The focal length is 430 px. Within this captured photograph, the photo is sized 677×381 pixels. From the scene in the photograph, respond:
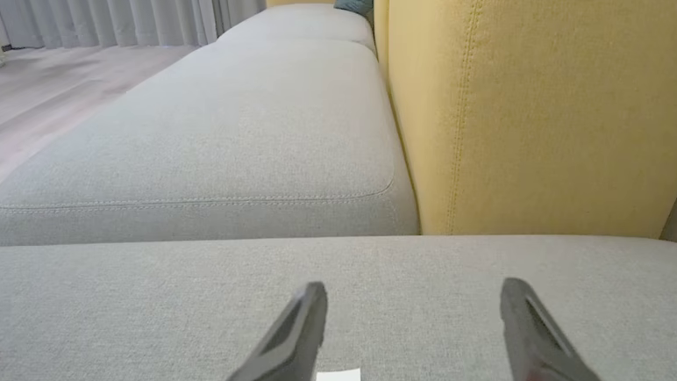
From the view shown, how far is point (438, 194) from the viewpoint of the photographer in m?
0.526

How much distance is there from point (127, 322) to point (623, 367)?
0.319 m

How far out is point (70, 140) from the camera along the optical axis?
27.64 inches

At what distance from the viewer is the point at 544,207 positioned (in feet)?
1.555

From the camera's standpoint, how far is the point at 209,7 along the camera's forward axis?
3.574 m

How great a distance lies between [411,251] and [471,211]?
0.508ft

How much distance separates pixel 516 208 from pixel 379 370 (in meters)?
0.313

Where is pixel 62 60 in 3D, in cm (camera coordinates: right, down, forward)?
(-183.4, -85.4, 333.2)

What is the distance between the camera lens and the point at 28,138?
1.875 meters

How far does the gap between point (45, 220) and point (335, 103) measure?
0.483m

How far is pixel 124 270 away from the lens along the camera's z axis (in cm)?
35.9

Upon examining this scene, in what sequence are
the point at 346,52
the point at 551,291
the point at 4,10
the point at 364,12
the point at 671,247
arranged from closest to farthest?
the point at 551,291 < the point at 671,247 < the point at 346,52 < the point at 364,12 < the point at 4,10

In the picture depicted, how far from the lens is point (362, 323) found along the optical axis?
277 millimetres

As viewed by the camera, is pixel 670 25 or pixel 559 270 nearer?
pixel 559 270

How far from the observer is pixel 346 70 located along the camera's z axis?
1.098m

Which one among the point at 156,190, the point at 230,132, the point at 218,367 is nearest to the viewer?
the point at 218,367

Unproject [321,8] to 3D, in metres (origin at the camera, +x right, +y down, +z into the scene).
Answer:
(-0.074, -0.913, 2.393)

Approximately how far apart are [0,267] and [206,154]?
286 millimetres

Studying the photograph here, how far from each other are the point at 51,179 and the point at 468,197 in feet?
1.702

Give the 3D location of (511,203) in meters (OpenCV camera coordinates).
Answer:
(0.198, 0.013, 0.477)

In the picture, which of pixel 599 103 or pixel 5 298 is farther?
pixel 599 103

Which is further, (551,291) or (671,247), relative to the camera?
(671,247)

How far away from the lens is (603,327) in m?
0.263
